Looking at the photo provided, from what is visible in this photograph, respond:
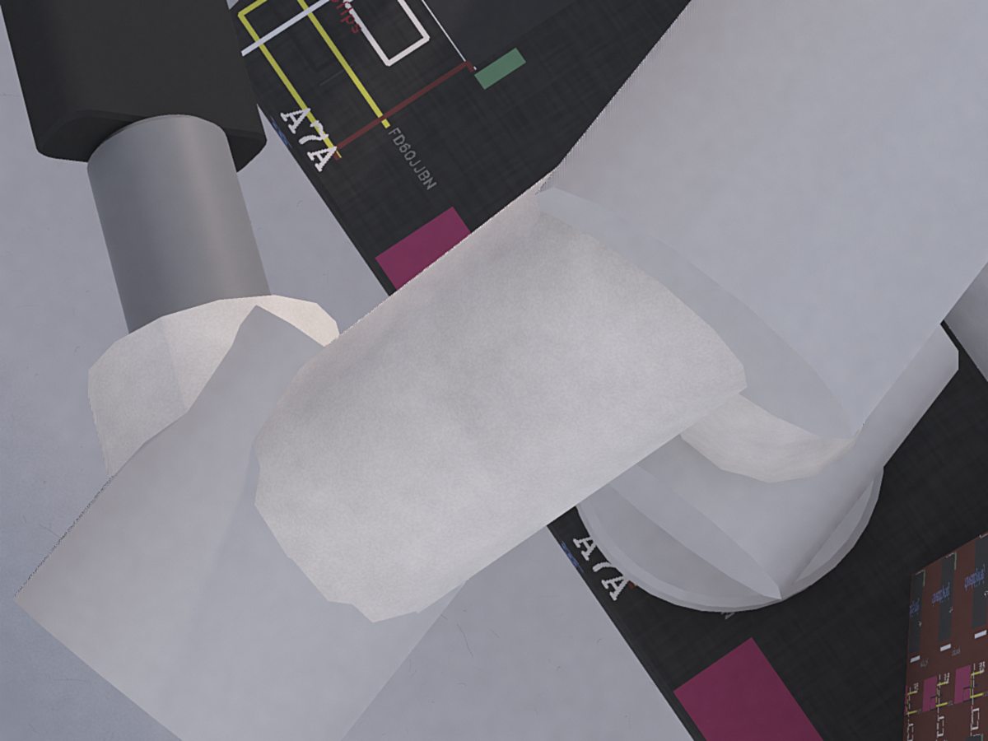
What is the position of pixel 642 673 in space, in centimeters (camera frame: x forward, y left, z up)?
(194.3, -10.8, -22.0)

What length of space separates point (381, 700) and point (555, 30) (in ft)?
2.62

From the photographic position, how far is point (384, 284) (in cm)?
124.4

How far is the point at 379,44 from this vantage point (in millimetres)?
1254

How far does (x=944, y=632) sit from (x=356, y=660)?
0.39 meters

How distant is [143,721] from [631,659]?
357mm

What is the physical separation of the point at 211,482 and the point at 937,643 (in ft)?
1.46

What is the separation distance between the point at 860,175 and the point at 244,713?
246mm

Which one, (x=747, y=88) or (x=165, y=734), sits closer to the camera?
(x=747, y=88)

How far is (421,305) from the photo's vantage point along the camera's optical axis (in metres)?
0.76

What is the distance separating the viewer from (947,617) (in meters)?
1.11

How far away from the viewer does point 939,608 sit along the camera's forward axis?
1130 millimetres

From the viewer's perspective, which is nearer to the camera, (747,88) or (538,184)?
(747,88)

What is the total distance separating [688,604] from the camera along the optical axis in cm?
119.3

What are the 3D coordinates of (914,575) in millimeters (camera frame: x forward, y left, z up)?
(1205, -189, -92)

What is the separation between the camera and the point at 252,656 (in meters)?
0.78

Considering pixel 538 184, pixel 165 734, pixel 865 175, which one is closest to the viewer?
pixel 865 175

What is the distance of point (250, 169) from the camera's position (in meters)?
2.00

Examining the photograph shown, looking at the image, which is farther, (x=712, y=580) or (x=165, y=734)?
(x=165, y=734)

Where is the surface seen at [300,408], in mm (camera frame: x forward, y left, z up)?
(776, 56, -11)

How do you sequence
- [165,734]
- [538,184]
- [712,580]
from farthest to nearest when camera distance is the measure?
1. [165,734]
2. [712,580]
3. [538,184]

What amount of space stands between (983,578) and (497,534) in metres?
0.33

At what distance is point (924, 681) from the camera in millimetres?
1155
